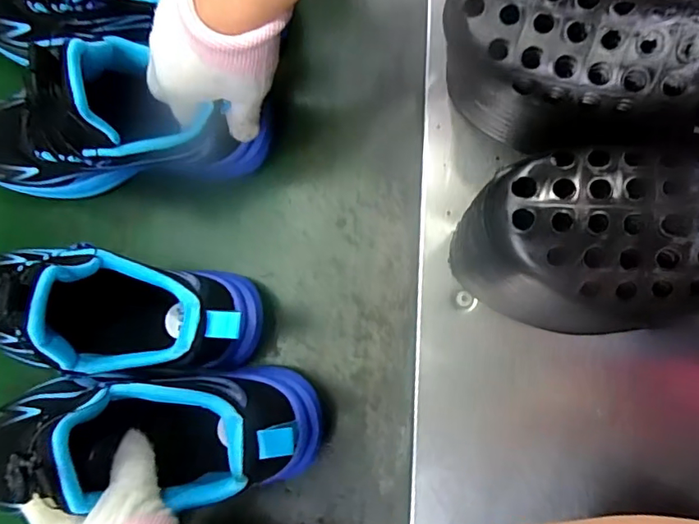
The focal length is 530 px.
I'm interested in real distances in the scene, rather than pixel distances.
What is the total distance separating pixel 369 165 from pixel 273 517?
11.11 inches

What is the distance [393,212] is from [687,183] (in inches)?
8.58

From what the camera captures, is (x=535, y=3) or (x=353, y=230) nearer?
(x=535, y=3)

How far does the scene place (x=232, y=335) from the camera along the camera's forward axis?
32.2 centimetres

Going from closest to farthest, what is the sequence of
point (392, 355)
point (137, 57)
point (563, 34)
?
1. point (563, 34)
2. point (137, 57)
3. point (392, 355)

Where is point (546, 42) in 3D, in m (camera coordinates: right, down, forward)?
(0.091, -0.101, 0.240)

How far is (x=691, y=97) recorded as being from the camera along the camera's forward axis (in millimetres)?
221

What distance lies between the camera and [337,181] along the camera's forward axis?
428 millimetres

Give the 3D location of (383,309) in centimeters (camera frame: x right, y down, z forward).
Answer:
(2.6, 3.6, 40.9)

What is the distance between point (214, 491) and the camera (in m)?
0.327

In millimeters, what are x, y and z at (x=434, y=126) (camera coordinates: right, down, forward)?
(63, -101, 393)

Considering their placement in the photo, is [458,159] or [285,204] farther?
[285,204]

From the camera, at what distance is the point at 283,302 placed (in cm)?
42.4

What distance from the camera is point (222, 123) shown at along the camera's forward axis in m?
0.365

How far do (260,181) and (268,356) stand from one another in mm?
144

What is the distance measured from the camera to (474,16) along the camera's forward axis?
0.817ft

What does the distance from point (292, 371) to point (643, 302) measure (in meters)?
0.250

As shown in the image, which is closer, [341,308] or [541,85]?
[541,85]

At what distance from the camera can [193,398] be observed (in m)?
0.335

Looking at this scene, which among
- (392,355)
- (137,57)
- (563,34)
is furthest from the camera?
(392,355)

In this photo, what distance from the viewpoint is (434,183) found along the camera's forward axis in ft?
1.275

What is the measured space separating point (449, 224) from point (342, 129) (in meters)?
0.134

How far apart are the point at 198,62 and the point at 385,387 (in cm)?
25.5
